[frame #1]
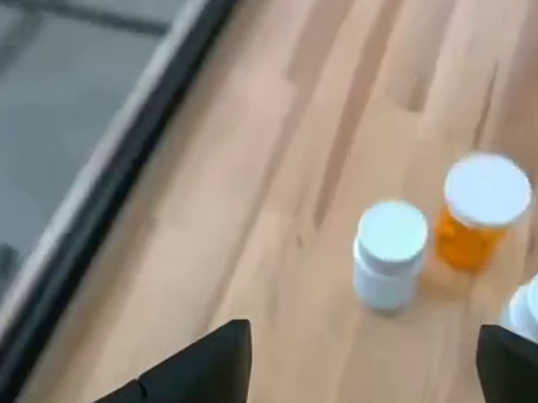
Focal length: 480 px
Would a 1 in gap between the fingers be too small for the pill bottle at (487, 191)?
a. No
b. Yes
b
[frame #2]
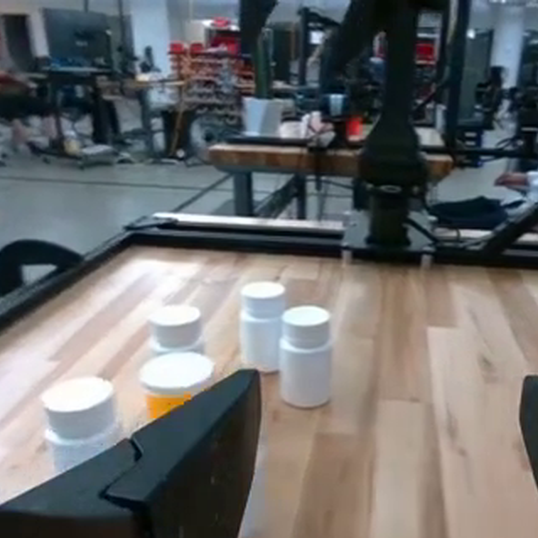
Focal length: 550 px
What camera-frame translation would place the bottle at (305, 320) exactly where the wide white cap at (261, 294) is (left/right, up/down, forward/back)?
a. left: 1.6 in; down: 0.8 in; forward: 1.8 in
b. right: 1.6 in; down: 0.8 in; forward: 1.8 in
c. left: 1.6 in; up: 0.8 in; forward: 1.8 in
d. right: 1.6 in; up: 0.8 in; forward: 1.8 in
c
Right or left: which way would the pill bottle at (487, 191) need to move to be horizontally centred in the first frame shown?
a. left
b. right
a
